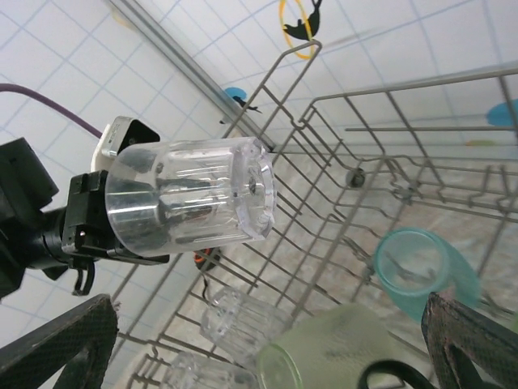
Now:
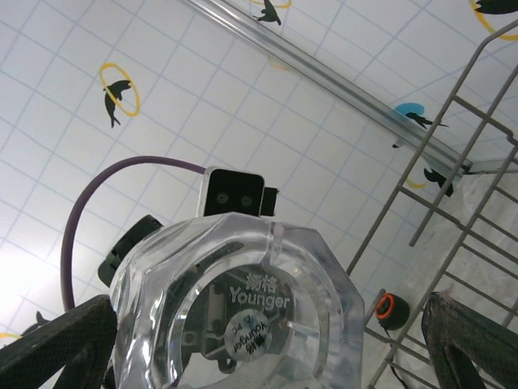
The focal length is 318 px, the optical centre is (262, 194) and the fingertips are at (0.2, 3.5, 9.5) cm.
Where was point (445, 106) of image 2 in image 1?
[256, 92]
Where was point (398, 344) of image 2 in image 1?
[218, 263]
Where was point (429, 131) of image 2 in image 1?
[243, 110]
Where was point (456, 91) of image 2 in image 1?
[264, 82]
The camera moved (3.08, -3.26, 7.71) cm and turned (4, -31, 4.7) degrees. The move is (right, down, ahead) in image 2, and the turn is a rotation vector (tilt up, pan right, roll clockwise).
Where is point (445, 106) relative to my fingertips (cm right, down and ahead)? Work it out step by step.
Same point in image 1: (256, 92)
Lens distortion: small, but the parallax is too slight for a reliable depth
Depth ≈ 26.5 cm
Right of the camera ≈ 15.5 cm
Down from the camera ≈ -7.5 cm
From the fingertips = (right, down, depth) - fingertips = (15.5, -7.5, 26.5) - (0.2, 3.5, 9.5) = (15.3, -11.0, 17.0) cm
Is that point where the fingertips would close? no
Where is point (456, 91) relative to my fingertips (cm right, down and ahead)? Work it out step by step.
Same point in image 1: (264, 82)
Lens distortion: small, but the parallax is too slight for a reliable depth
Depth ≈ 26.4 cm
Right of the camera ≈ 16.3 cm
Down from the camera ≈ -8.7 cm
From the fingertips = (right, down, depth) - fingertips = (16.3, -8.7, 26.4) - (0.2, 3.5, 9.5) = (16.1, -12.2, 16.9) cm
Is that point where the fingertips would close? no
